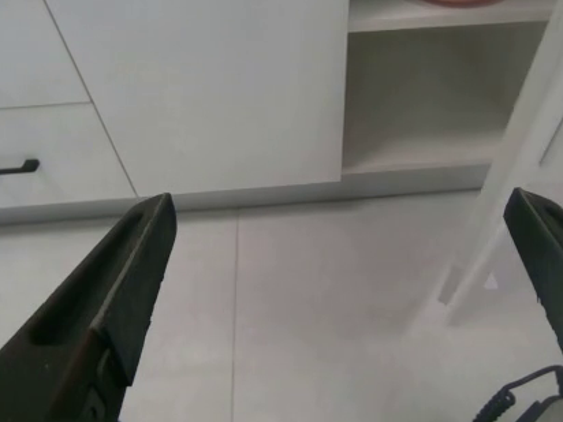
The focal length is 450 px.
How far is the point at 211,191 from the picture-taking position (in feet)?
2.842

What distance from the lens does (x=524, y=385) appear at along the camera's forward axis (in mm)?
694

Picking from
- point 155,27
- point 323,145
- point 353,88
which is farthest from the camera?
point 353,88

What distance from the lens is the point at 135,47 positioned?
647 millimetres

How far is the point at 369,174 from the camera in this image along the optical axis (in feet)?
2.831

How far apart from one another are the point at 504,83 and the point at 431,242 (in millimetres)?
385

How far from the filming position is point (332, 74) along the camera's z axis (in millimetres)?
693

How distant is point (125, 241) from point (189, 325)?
0.735m

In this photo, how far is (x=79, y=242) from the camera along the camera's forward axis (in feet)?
3.090

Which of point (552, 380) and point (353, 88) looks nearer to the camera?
point (552, 380)

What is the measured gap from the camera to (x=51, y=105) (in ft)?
2.339

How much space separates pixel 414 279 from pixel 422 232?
11.5cm

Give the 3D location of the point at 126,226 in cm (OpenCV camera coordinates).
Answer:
(-3.8, 0.4, 11.4)

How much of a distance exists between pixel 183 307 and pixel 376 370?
0.361 metres

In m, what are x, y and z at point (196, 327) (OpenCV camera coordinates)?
(-0.151, 0.207, 0.802)

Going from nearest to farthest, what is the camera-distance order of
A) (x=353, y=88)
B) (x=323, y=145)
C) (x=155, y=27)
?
(x=155, y=27)
(x=323, y=145)
(x=353, y=88)

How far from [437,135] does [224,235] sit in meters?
0.478

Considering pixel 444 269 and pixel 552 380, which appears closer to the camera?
pixel 552 380

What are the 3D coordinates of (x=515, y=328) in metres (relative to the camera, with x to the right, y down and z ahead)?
(0.414, 0.208, 0.758)

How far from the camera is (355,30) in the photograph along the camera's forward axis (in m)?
0.659

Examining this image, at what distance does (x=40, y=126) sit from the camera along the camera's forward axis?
0.741 meters

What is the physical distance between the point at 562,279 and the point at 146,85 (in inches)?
26.85

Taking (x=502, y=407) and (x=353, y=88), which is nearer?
(x=502, y=407)
